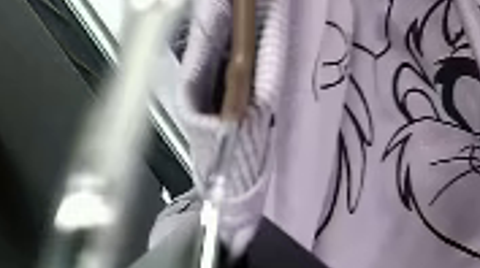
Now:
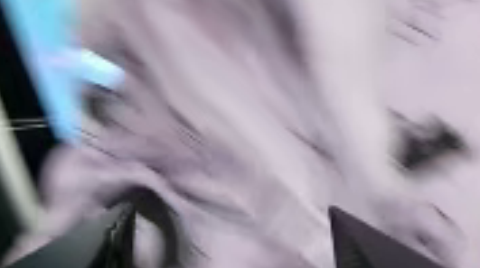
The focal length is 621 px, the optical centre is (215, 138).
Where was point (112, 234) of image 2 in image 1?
on the gripper
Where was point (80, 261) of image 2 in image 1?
on the gripper
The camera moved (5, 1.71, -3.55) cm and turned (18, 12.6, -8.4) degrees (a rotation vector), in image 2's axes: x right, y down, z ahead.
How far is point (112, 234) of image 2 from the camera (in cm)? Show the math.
In image 1: it moves with the camera, so can't triangulate
Depth by eye ≈ 17.2 cm
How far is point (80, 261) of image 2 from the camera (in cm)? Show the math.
In image 1: it moves with the camera, so can't triangulate
Depth by eye ≈ 15.2 cm
